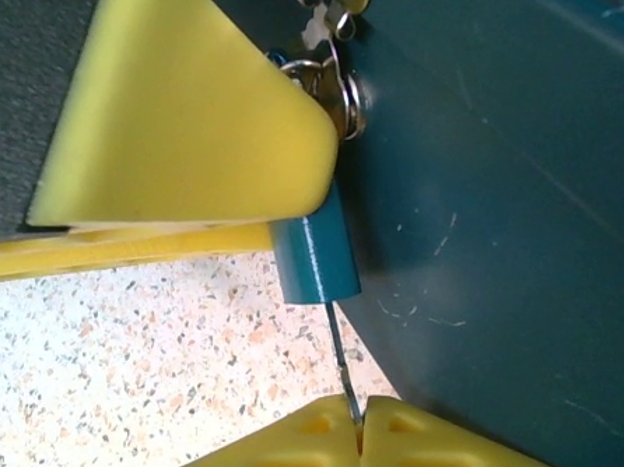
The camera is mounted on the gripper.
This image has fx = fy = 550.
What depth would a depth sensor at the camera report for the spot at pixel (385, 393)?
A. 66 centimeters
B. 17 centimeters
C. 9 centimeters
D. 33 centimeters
B
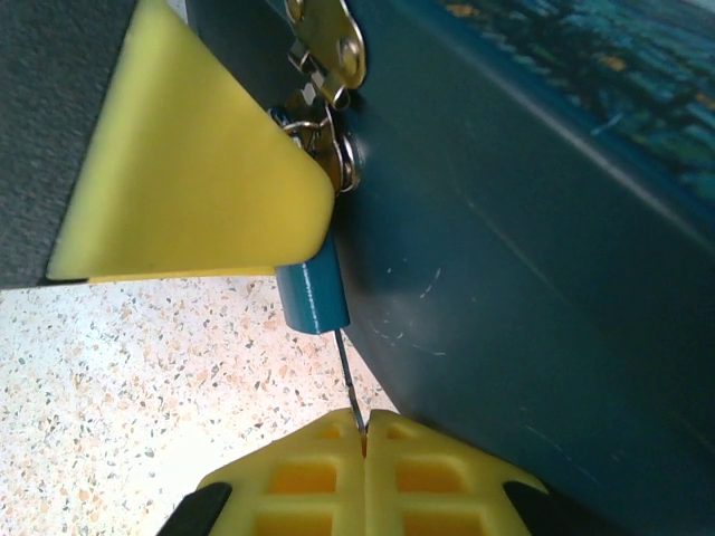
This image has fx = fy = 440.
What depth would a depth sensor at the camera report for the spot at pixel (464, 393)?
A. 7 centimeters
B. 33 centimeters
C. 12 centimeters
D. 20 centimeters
A
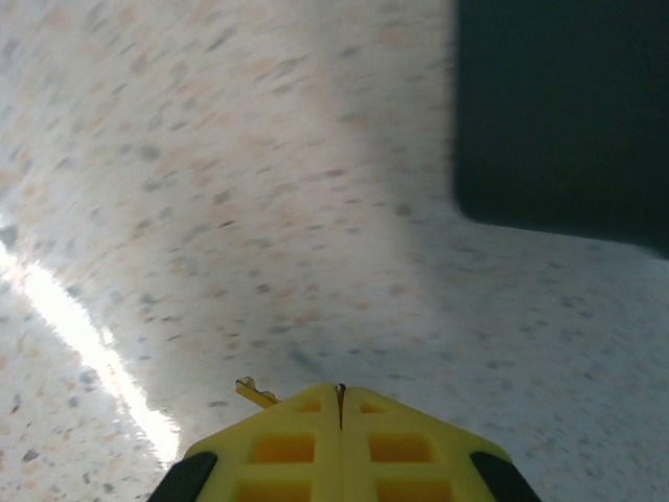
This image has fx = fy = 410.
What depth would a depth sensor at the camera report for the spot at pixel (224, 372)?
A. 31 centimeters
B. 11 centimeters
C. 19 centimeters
B
